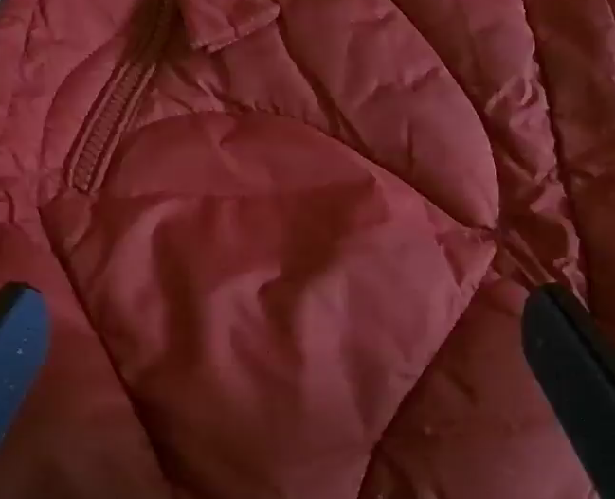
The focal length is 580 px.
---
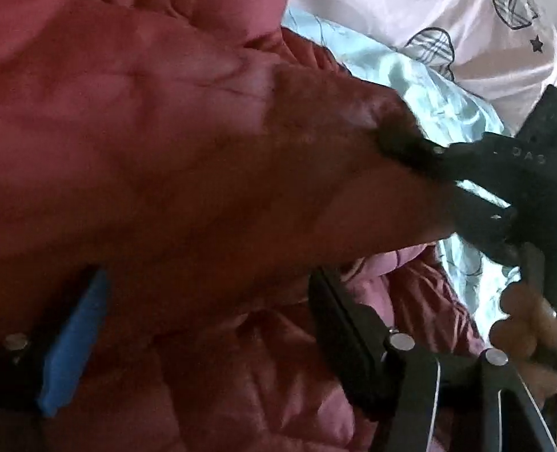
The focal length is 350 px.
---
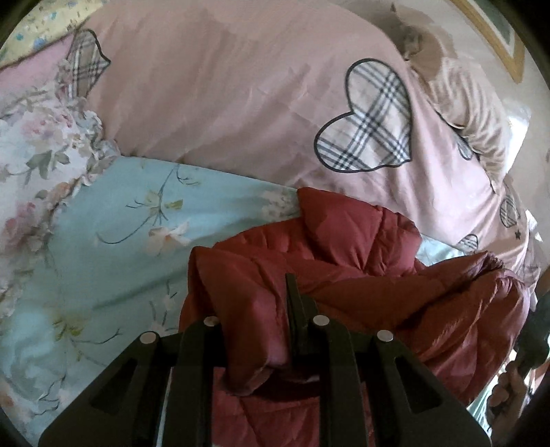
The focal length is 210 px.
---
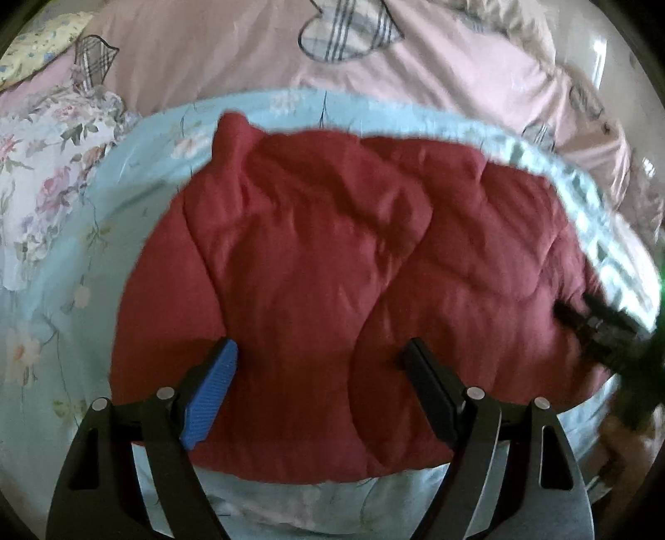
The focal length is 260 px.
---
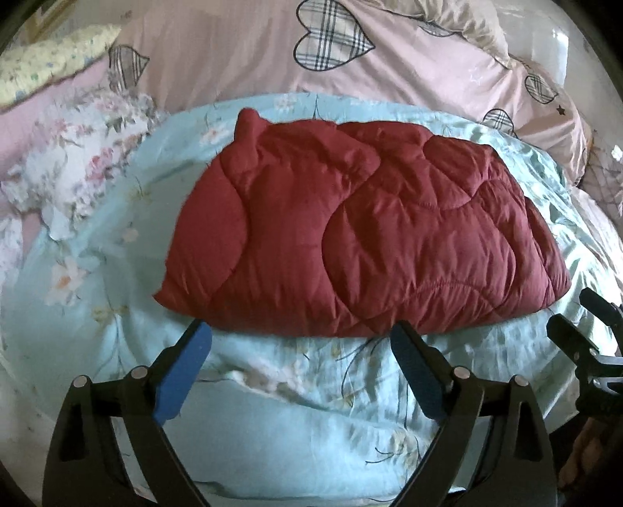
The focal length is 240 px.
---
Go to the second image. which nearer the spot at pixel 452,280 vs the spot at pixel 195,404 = spot at pixel 195,404
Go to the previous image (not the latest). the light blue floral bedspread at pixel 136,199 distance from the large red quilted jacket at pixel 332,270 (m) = 0.323
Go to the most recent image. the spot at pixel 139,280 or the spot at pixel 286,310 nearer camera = spot at pixel 286,310
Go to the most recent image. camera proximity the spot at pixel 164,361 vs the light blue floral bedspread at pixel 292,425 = spot at pixel 164,361
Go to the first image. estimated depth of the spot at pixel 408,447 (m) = 0.175
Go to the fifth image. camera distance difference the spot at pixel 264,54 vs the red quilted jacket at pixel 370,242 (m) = 0.225
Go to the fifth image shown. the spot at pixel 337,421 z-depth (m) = 0.177
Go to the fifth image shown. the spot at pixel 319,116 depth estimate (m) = 0.474
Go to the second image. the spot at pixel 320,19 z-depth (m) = 0.387
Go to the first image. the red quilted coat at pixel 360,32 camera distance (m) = 0.221
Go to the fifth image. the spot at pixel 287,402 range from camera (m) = 0.187
